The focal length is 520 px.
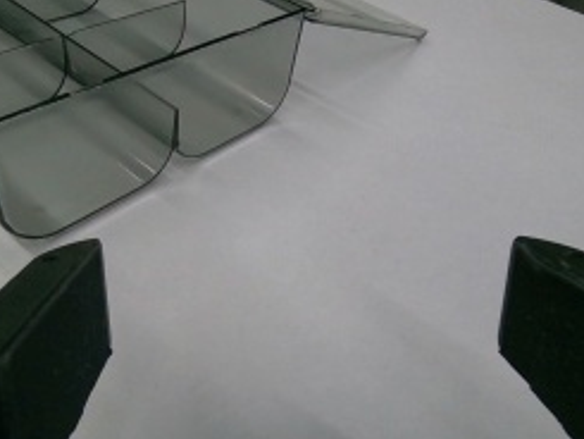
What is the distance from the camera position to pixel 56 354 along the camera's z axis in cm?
6.7

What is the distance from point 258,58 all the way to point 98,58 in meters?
0.057

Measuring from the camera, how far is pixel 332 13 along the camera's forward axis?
0.980ft

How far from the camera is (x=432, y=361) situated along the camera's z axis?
143 millimetres

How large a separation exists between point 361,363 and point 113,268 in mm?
74

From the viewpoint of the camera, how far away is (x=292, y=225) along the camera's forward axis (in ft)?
0.563

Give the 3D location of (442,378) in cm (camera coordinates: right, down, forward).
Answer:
(4.0, 4.2, 14.0)

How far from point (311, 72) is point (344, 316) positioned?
0.138 m

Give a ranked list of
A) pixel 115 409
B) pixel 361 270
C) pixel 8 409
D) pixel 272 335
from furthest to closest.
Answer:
pixel 361 270 > pixel 272 335 > pixel 115 409 > pixel 8 409

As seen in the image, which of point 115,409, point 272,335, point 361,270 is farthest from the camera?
point 361,270

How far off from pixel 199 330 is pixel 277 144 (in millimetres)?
90

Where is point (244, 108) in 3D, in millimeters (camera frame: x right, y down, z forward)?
(-18, -40, 190)

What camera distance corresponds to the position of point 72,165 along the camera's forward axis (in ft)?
0.455

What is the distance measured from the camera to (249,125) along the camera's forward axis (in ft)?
0.655

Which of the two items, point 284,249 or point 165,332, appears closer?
point 165,332

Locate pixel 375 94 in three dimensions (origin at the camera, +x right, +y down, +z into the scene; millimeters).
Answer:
(38, -58, 244)

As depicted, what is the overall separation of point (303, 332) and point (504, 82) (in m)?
0.199

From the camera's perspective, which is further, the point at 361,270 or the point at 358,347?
the point at 361,270

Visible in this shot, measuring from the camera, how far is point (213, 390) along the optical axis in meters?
0.126

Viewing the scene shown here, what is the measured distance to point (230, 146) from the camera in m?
0.196

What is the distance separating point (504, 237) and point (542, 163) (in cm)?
5.8

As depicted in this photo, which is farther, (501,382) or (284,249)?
(284,249)

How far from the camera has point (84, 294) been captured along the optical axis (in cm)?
7.7
